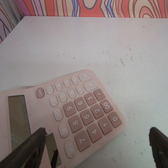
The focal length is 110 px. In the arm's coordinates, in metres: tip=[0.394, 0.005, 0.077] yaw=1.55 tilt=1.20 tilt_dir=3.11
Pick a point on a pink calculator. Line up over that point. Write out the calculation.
Pink calculator: at (75, 108)
Going straight down, the gripper lands at: (95, 146)
Error right in the image ≈ -0.029 m
Error up in the image ≈ 0.044 m
Image right, in the arm's axes = (cos(yaw), sin(yaw)) = (cos(1.55), sin(1.55)) = (0.021, 1.000)
Image up, in the arm's axes = (-sin(yaw), cos(yaw)) = (-1.000, 0.021)
Move = error right * image right + error up * image up = -0.029 * (0.021, 1.000) + 0.044 * (-1.000, 0.021) = (-0.045, -0.028) m
Target = tip + move = (0.394, 0.005) + (-0.045, -0.028) = (0.349, -0.023) m
Length of the move = sqrt((-0.045)^2 + (-0.028)^2) = 0.053 m
Lined up before moving (within 0.02 m)? 0.053 >= 0.02, so no
